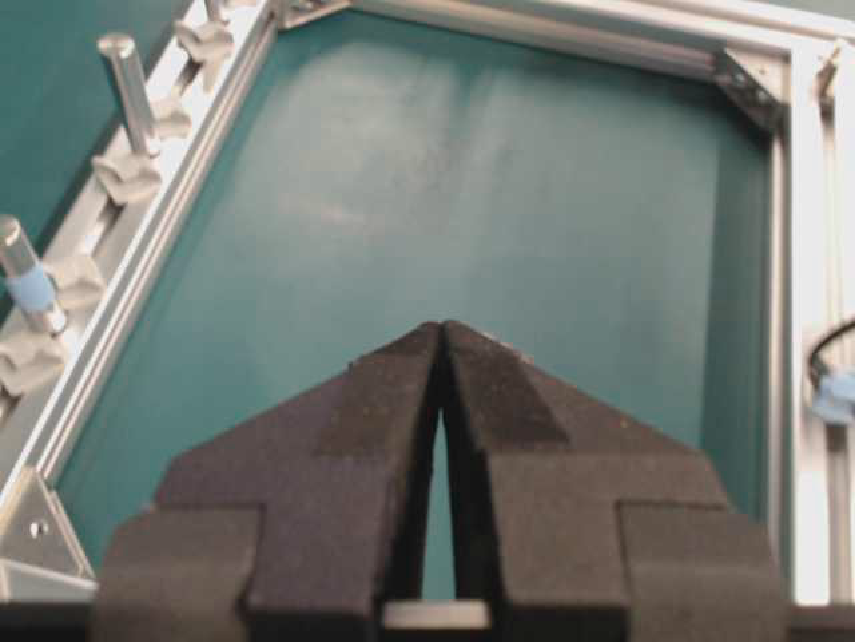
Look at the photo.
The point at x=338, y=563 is 0.22 m above the table.
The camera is 0.28 m above the table.
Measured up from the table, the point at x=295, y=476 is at 0.22 m.
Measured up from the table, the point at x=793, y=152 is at 0.02 m.
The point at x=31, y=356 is 0.03 m above the table.
